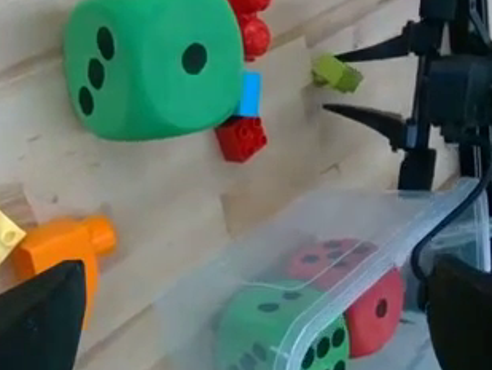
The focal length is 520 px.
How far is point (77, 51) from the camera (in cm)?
29.3
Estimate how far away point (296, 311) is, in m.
0.289
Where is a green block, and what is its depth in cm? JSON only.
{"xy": [155, 50], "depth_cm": 26.2}
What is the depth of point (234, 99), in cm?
30.2
